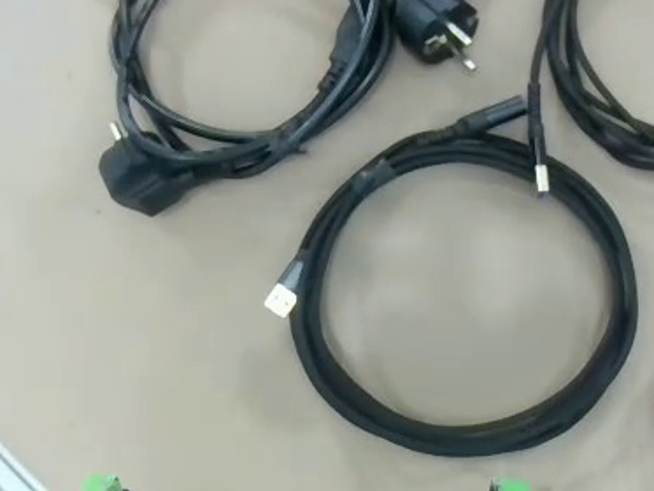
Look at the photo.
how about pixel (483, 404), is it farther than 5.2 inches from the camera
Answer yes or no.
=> yes
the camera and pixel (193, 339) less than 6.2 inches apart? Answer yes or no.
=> no
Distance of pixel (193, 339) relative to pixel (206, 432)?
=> about 2.0 inches
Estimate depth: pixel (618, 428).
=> about 11.6 inches
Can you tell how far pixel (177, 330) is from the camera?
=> about 13.3 inches
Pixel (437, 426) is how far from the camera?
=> about 11.9 inches
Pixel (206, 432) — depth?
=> about 13.1 inches
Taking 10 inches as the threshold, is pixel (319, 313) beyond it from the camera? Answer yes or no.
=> yes
